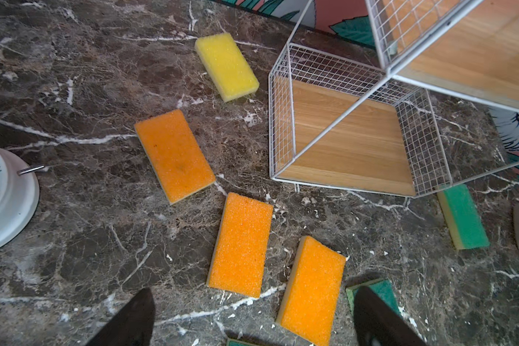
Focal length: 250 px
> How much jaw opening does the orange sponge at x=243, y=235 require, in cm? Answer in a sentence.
The orange sponge at x=243, y=235 measures 6.8 centimetres across.
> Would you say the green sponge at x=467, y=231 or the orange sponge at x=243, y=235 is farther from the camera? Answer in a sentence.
Between the green sponge at x=467, y=231 and the orange sponge at x=243, y=235, the greater distance from the camera belongs to the green sponge.
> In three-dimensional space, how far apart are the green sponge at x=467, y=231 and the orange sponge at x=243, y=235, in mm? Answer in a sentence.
The distance of the green sponge at x=467, y=231 from the orange sponge at x=243, y=235 is about 448 millimetres.
